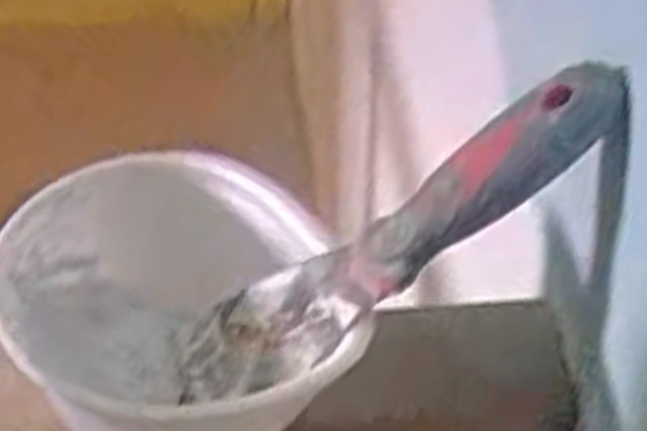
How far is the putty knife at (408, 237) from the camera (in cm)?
40.6
